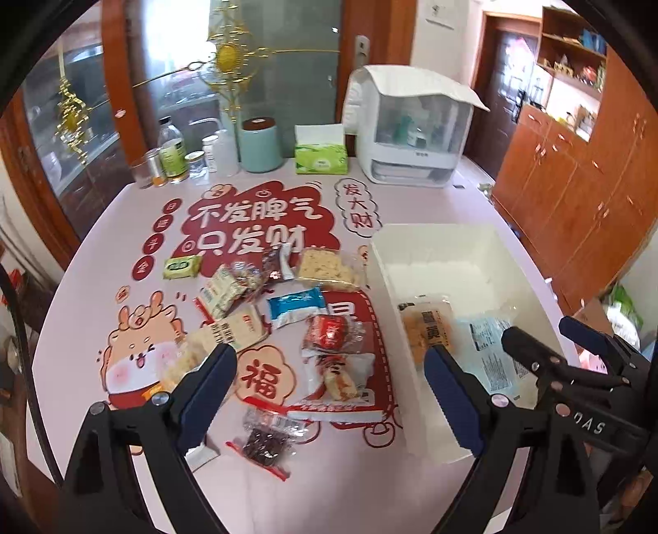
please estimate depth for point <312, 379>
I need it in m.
about 0.278 m
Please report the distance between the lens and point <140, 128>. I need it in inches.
about 19.7 in
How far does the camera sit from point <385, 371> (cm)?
about 30.8 cm
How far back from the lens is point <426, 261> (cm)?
about 41.8 cm
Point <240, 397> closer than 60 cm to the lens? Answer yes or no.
yes
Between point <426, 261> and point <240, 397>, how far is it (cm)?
about 36.1 cm
